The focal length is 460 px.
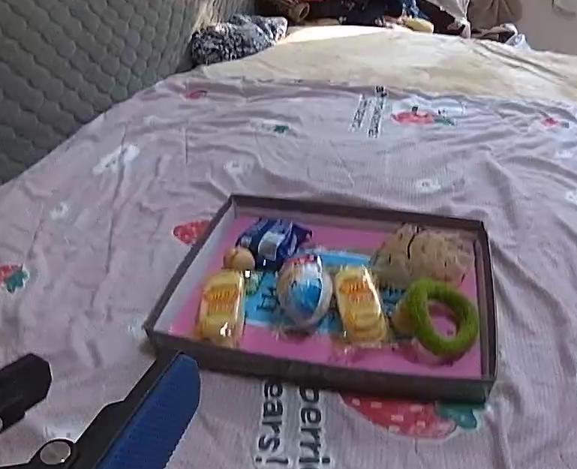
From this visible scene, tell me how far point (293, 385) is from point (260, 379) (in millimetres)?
30

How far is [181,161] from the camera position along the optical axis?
2.281 feet

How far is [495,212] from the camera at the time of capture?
535 mm

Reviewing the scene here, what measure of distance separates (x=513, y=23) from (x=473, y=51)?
54.57 inches

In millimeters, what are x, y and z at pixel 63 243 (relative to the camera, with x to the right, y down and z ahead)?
(-291, 13, 542)

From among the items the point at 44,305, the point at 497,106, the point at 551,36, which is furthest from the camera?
the point at 551,36

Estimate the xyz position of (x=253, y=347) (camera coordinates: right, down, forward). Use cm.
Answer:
(-3.3, 10.0, 40.7)

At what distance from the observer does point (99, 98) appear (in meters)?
0.97

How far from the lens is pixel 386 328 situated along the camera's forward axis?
15.40 inches

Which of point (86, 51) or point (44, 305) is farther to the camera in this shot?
point (86, 51)

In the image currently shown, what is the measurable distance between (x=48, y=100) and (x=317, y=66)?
68.2 centimetres

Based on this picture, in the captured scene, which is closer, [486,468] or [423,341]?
[486,468]

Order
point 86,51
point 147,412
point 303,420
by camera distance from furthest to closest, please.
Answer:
point 86,51 → point 303,420 → point 147,412

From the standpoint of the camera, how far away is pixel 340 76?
1067mm

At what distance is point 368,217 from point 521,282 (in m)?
0.19

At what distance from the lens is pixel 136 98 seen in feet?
2.99

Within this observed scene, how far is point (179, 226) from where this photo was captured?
0.57 metres

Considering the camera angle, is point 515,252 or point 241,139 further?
point 241,139

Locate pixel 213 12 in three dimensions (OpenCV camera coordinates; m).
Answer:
(-0.278, -0.720, 1.392)

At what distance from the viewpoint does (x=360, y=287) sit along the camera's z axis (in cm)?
41.6

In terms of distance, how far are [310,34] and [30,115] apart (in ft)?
3.47

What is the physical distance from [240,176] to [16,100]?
50.1cm

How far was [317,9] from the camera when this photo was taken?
171.8 centimetres
